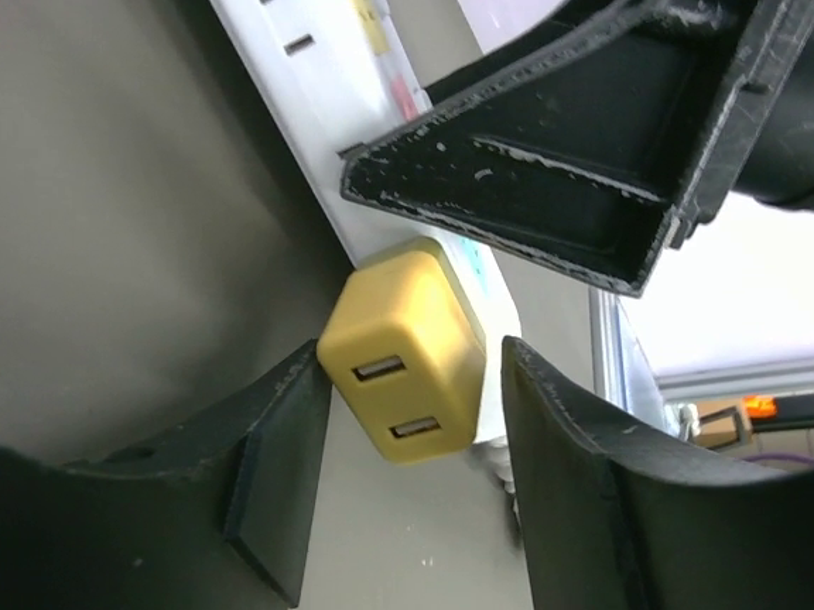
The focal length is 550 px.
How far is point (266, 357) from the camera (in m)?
0.148
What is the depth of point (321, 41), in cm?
13.4
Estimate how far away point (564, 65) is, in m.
0.124
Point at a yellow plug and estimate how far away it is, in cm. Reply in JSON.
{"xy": [403, 363], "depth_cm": 12.2}
